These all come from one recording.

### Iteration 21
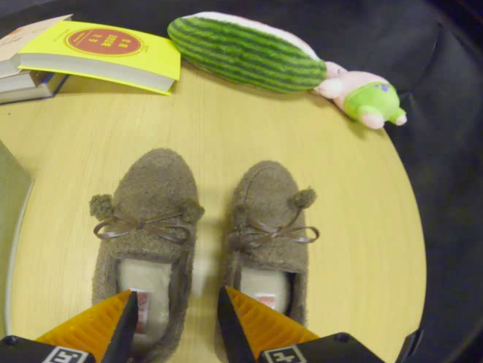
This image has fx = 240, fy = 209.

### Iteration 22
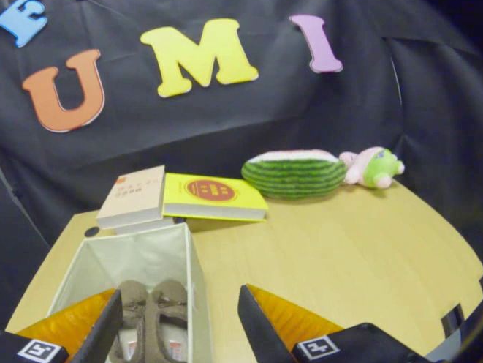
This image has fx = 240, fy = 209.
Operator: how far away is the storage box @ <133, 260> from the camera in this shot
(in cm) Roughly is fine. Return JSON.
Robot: {"estimate_cm": 36}
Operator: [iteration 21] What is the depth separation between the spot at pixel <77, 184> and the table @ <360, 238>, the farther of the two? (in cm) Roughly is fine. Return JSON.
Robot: {"estimate_cm": 6}
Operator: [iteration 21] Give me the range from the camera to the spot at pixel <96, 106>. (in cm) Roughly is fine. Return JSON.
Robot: {"estimate_cm": 32}
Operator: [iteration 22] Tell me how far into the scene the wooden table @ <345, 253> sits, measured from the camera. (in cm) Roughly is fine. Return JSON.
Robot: {"estimate_cm": 46}
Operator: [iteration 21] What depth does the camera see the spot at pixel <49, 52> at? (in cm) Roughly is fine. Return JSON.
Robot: {"estimate_cm": 22}
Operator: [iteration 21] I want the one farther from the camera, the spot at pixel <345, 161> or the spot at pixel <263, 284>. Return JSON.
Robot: {"estimate": "spot at pixel <345, 161>"}
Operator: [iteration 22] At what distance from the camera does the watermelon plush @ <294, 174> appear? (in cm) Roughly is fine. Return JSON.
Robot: {"estimate_cm": 63}
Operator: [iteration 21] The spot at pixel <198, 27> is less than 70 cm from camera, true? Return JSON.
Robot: {"estimate": true}
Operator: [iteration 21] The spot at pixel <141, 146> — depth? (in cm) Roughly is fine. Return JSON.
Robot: {"estimate_cm": 30}
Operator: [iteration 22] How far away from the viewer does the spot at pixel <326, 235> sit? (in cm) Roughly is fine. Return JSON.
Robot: {"estimate_cm": 52}
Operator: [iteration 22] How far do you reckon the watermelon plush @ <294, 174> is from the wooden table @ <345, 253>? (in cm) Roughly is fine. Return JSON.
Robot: {"estimate_cm": 27}
